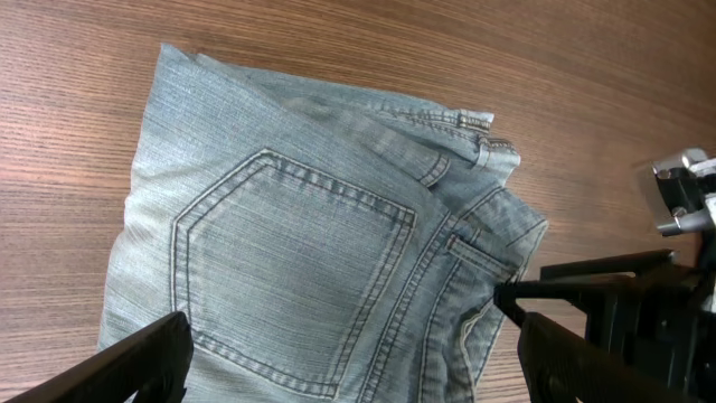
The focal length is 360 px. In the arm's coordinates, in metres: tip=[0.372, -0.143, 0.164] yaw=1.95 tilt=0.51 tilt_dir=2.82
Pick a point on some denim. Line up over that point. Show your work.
Denim: at (329, 231)
Spot straight below the gripper: (274, 230)
Offset right in the picture ≈ 0.038 m
Offset up in the picture ≈ -0.001 m
Picture right, in the arm's axes = (cos(yaw), sin(yaw)) = (cos(1.95), sin(1.95)) = (-0.370, 0.929)
Picture up, in the arm's axes = (-sin(yaw), cos(yaw)) = (-0.929, -0.370)
Move = offset right × picture right + offset up × picture up = 0.038 × (-0.370, 0.929) + (-0.001) × (-0.929, -0.370) = (-0.013, 0.036) m
Goal = tip + move = (0.372, -0.143) + (-0.013, 0.036) = (0.359, -0.107) m
Length of the move = √((-0.013)² + 0.036²) = 0.038 m
Lined up before the move (within 0.02 m)? 0.038 ≥ 0.02, so no
